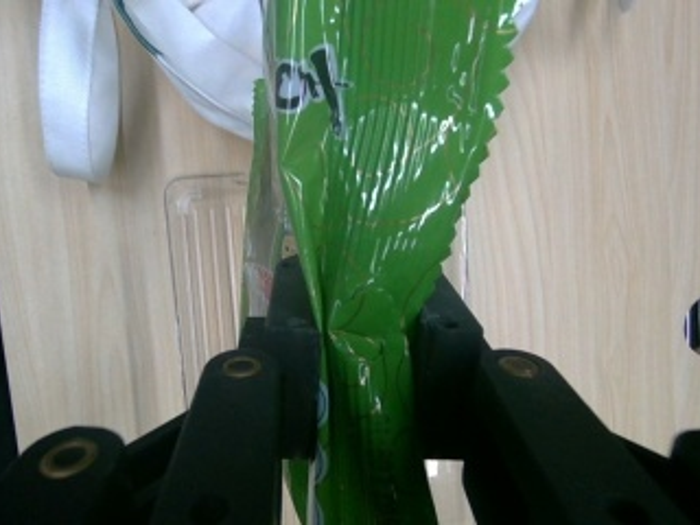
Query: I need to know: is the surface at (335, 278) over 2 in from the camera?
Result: Yes
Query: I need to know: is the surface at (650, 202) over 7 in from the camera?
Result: Yes
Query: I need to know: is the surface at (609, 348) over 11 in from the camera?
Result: Yes
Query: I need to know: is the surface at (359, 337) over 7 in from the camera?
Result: No
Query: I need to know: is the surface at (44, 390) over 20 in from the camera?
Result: No
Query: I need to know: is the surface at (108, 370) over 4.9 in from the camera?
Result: Yes
